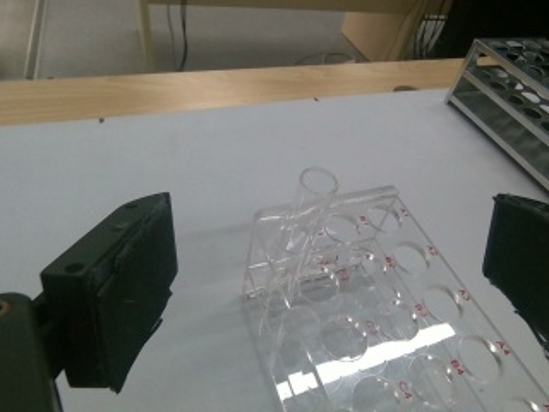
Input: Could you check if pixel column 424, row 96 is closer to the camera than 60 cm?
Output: yes
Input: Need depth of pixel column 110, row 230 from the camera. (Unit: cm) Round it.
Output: The camera is 8 cm from pixel column 110, row 230.
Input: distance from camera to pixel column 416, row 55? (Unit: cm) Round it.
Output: It's about 176 cm away.
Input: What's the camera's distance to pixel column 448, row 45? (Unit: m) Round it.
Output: Close to 1.35 m.
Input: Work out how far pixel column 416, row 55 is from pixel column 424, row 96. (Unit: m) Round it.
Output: Approximately 1.57 m.
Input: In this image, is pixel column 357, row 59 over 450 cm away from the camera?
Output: no
